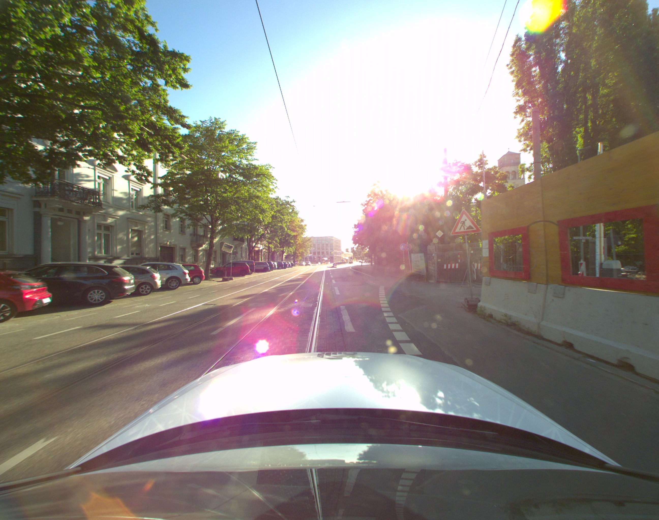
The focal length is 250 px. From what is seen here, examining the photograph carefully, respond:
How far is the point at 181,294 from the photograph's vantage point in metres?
12.9

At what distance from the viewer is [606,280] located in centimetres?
366

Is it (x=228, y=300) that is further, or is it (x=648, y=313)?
(x=228, y=300)

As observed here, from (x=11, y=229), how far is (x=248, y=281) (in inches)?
487

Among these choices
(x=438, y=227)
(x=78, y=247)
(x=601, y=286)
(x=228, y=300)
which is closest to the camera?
(x=601, y=286)

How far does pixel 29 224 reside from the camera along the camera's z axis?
1278 cm

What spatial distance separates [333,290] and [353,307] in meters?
4.63

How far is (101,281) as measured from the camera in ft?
32.2

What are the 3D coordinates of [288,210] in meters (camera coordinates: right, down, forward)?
(-6.72, -7.00, 36.67)

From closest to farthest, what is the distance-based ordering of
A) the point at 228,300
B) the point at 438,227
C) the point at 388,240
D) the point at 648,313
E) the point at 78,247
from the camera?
the point at 648,313 < the point at 228,300 < the point at 78,247 < the point at 438,227 < the point at 388,240

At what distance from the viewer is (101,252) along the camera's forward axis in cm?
1710

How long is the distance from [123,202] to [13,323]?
601 inches

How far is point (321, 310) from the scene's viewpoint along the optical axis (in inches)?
294

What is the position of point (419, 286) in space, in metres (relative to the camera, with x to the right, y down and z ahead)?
(4.73, 1.54, 13.67)

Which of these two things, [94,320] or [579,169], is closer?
[579,169]

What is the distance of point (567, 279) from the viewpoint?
425cm

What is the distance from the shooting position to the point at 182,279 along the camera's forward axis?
1566 centimetres

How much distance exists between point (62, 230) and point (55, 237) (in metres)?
0.59

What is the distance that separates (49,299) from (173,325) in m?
5.69

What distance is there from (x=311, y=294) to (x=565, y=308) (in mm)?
8519

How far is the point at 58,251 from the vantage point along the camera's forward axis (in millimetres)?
15159

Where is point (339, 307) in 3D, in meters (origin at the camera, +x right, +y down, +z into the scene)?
(0.16, 1.56, 8.01)
